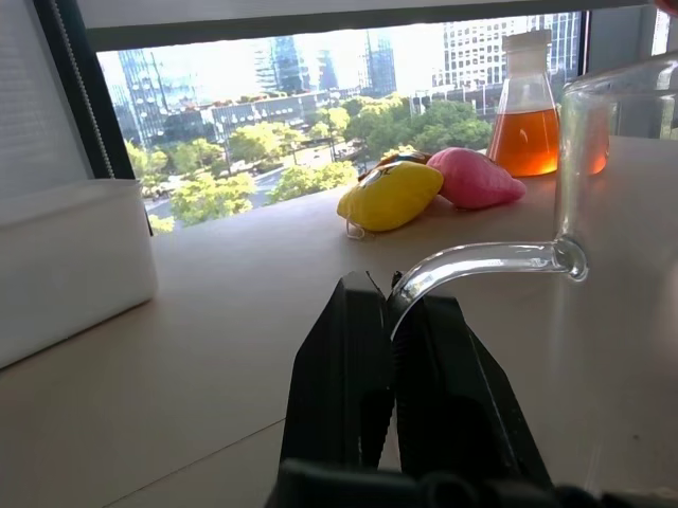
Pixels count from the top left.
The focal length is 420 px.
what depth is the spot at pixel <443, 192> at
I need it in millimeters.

Maybe 433 millimeters.

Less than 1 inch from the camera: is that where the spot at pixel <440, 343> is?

no

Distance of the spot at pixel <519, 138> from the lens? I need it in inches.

Its depth is about 19.2 inches.

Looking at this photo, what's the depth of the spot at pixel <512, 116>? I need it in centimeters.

Estimated at 48.7 centimeters.

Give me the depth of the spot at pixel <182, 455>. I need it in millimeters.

Depth: 180 millimeters.

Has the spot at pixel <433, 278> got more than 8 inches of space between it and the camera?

no

